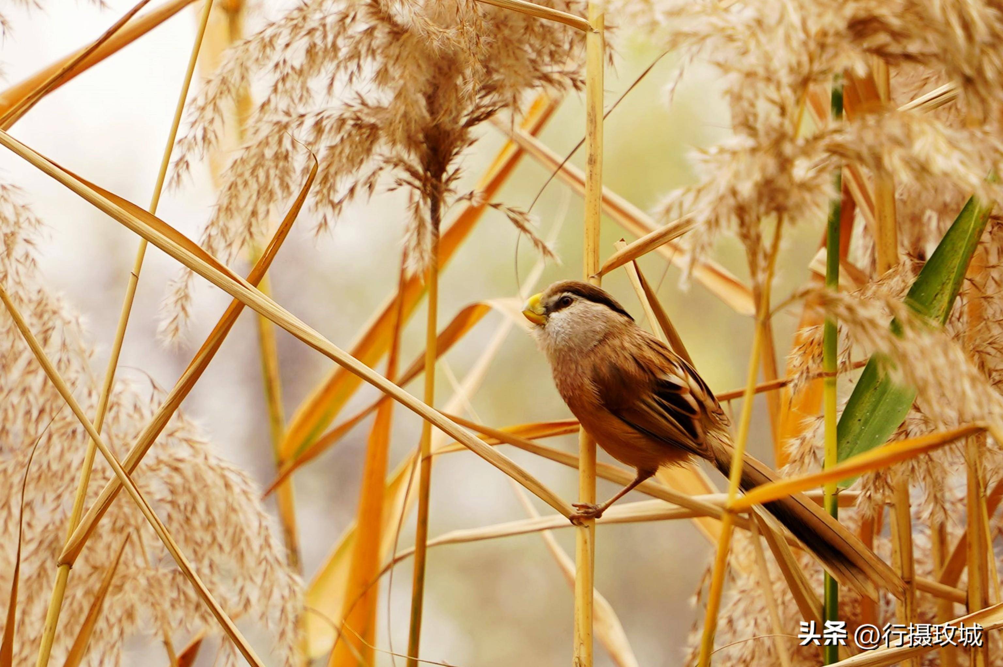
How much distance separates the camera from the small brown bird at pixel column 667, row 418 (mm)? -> 428 millimetres
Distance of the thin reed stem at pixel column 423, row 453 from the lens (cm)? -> 41.8 centimetres
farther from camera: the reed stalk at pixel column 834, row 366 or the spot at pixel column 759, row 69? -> the reed stalk at pixel column 834, row 366
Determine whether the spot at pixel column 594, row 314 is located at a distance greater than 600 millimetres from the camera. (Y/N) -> N
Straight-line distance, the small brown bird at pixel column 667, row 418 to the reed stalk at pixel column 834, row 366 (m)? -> 0.088 metres
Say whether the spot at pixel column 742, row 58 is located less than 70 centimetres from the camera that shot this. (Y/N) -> Y
